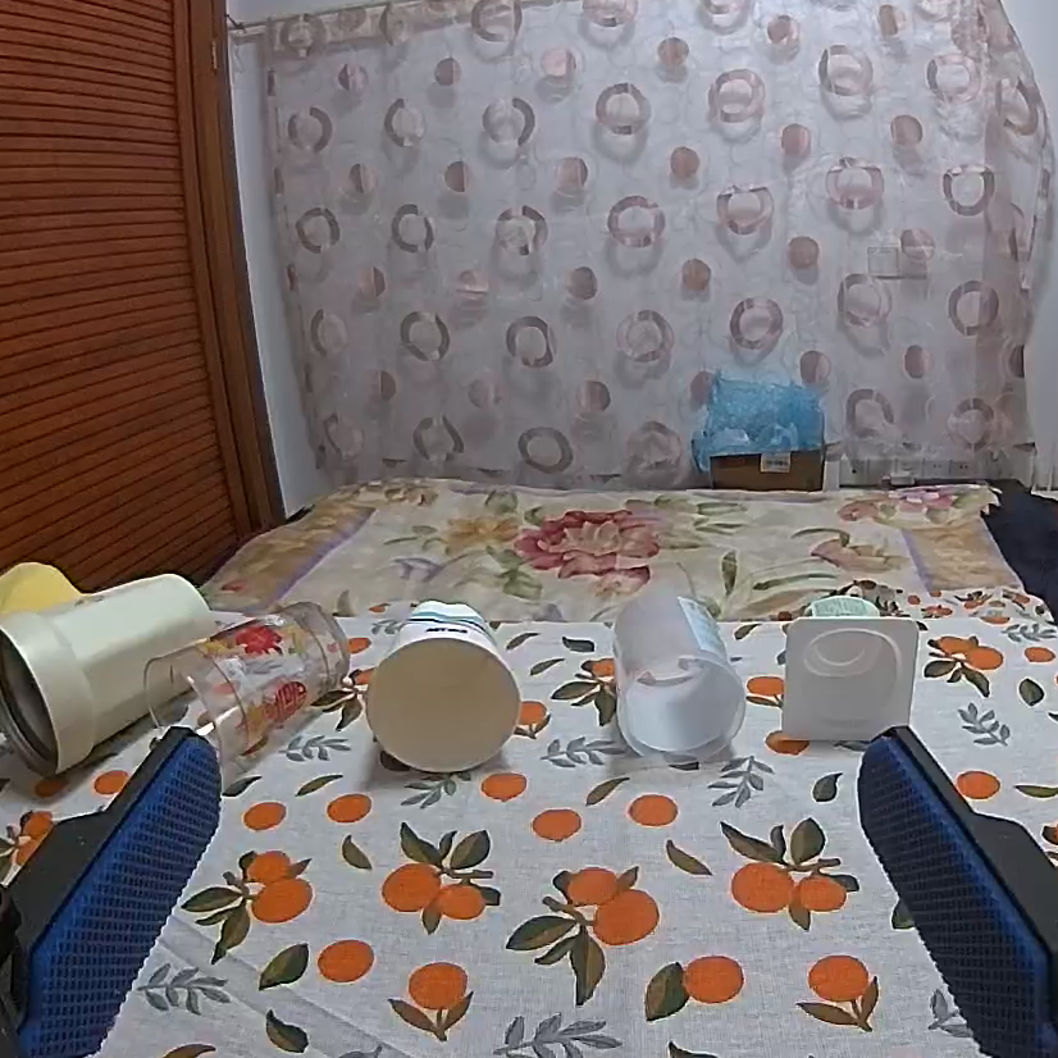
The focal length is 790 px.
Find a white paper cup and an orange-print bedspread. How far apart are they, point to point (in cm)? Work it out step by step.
White paper cup: at (443, 699), depth ≈ 35.5 cm
Orange-print bedspread: at (569, 1001), depth ≈ 23.0 cm
Difference across the image ≈ 9.5 cm
Depth difference = 35.5 − 23.0 = 12.5 cm
Distance = √(difference across the image² + depth difference²) = √(9.5² + 12.5²) = 15.7 cm
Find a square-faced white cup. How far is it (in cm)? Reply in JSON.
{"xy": [848, 693], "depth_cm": 34.6}
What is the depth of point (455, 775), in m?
0.36
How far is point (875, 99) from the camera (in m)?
1.80
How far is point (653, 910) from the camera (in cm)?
26.7
